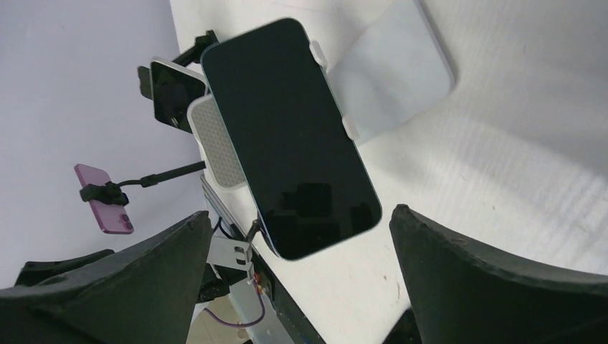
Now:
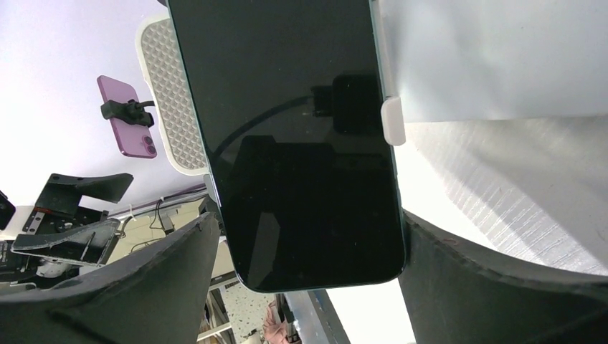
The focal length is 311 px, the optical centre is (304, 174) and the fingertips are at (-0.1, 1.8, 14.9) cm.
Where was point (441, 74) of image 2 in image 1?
[371, 106]
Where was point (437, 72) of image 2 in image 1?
[367, 104]
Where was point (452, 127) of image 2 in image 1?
[385, 136]
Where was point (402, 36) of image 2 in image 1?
[345, 91]
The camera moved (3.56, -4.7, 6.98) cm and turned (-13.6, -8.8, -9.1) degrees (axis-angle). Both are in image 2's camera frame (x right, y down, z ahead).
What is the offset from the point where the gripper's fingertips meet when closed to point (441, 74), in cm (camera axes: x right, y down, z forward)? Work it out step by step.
In image 1: (371, 106)
Lens distortion: small
Without the rotation = (371, 106) rotated by (13.6, 8.8, 9.1) degrees = (449, 35)
Parallax in y = 35 - 74 = -39 px
Pixels from centre = 35 - 174 = -139 px
Depth = (focal length × move down - pixels from centre × move ahead) / parallax = (311 × (-4.7) - (-139) × 6.98) / (-39) = (-1461.7 - (-970.22)) / (-39) = -491.48 / (-39) = 12.6 cm
Right of the camera = (x - centre x) × depth / focal length = (441 - 304) × 12.6 / 311 = 5.6 cm
Down from the camera = (y - centre y) × depth / focal length = (74 - 174) × 12.6 / 311 = -4.1 cm
Offset = (right, down, depth) - fingertips = (5.6, -4.1, 12.6) - (-0.1, 1.8, 14.9) = (5.7, -5.9, -2.3) cm
Between the fingers? no
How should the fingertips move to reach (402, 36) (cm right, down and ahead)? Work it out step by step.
In image 1: (345, 91)
Lens distortion: small
Without the rotation = (345, 91) rotated by (13.6, 8.8, 9.1) degrees = (423, 13)
Parallax in y = 13 - 36 = -23 px
Pixels from centre = 13 - 174 = -161 px
Depth = (focal length × move down - pixels from centre × move ahead) / parallax = (311 × (-4.7) - (-161) × 6.98) / (-23) = (-1461.7 - (-1123.78)) / (-23) = -337.92 / (-23) = 14.7 cm
Right of the camera = (x - centre x) × depth / focal length = (402 - 304) × 14.7 / 311 = 4.6 cm
Down from the camera = (y - centre y) × depth / focal length = (36 - 174) × 14.7 / 311 = -6.5 cm
Offset = (right, down, depth) - fingertips = (4.6, -6.5, 14.7) - (-0.1, 1.8, 14.9) = (4.7, -8.3, -0.2) cm
Between the fingers? no
